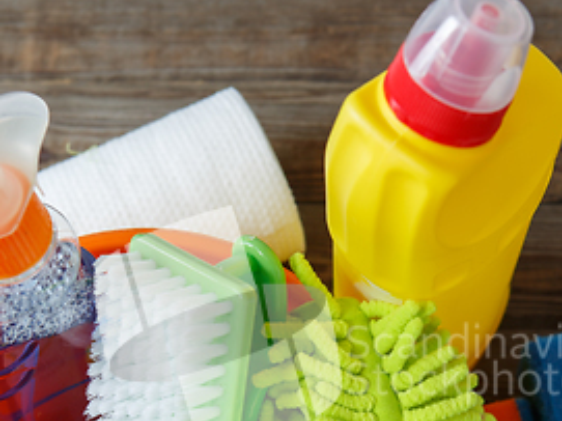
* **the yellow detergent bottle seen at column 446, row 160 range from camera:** 50.4 centimetres
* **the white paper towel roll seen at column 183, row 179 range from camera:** 63.9 centimetres
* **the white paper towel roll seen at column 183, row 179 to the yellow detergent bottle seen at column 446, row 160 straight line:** 18.4 centimetres
